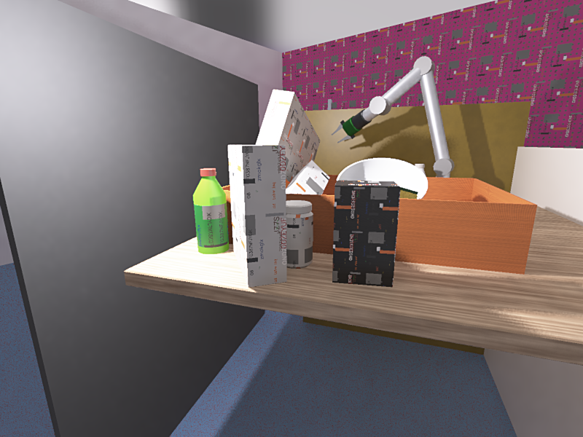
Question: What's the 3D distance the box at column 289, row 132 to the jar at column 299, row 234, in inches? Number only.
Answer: 13

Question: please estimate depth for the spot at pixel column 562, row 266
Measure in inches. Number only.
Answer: 22

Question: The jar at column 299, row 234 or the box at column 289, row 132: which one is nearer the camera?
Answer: jar

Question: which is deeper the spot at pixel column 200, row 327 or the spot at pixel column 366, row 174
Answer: spot at pixel column 200, row 327

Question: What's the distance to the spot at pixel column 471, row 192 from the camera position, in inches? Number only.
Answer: 34

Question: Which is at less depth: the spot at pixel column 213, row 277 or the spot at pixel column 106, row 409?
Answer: spot at pixel column 213, row 277

